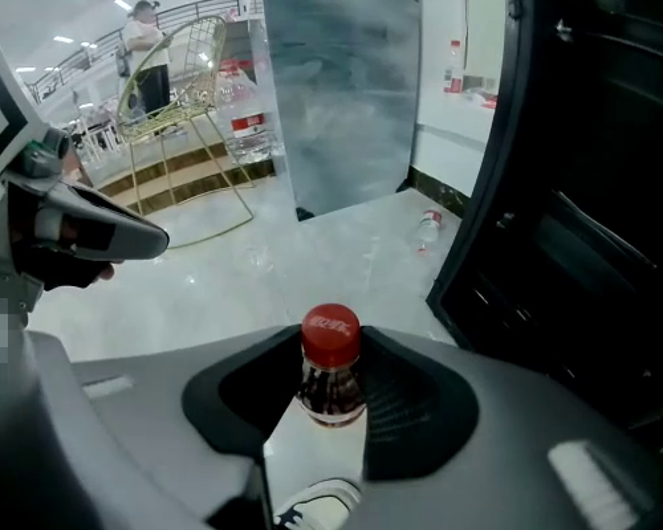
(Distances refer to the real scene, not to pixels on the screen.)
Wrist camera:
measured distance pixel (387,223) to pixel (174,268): 80.4 centimeters.
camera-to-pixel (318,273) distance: 59.1 centimeters.
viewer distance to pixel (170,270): 62.1 centimeters.
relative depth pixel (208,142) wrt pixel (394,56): 66.2 centimeters.
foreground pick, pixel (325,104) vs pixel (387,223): Pixel (325,104).
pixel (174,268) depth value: 62.8 centimeters.
